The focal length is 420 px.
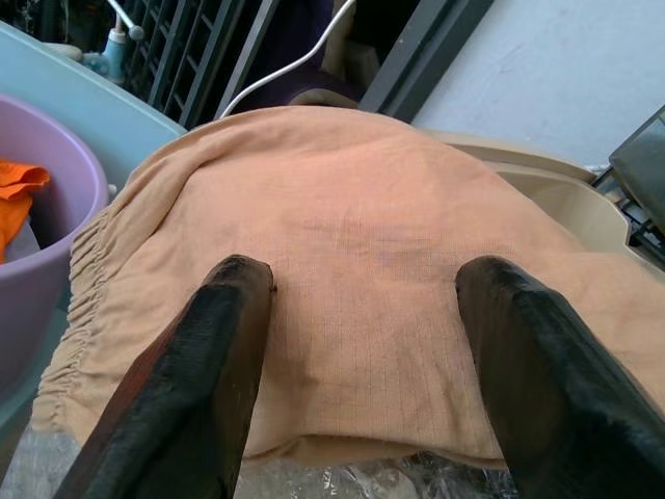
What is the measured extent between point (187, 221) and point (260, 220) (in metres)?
0.036

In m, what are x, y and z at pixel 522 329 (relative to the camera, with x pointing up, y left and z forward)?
(-0.015, -0.033, 0.072)

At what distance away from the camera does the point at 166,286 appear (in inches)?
5.27

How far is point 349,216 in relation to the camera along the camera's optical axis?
0.401 feet

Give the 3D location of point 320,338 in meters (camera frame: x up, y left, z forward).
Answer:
(-0.022, 0.003, 0.097)

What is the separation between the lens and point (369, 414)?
8.8 cm

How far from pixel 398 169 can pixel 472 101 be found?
0.639m

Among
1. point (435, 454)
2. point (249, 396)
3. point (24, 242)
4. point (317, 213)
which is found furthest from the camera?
point (24, 242)

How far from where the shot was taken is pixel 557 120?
60.1 centimetres

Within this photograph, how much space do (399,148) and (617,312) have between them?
0.080 meters

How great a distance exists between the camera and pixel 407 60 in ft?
2.305

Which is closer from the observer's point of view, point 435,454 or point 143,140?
point 435,454

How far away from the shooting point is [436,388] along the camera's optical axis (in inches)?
3.62

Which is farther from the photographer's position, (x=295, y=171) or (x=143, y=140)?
(x=143, y=140)

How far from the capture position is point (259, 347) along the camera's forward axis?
8.6 centimetres

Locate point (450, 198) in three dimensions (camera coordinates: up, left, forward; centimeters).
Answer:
(1.3, -3.6, 12.8)

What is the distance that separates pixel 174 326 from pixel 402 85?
74.6cm

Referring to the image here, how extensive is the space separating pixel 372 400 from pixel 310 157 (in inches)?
3.34

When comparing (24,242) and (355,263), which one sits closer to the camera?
(355,263)

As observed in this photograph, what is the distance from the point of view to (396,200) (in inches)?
4.97

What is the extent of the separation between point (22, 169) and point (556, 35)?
2.371 ft

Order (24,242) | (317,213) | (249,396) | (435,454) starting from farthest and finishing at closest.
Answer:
1. (24,242)
2. (317,213)
3. (435,454)
4. (249,396)

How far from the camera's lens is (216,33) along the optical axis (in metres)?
1.304
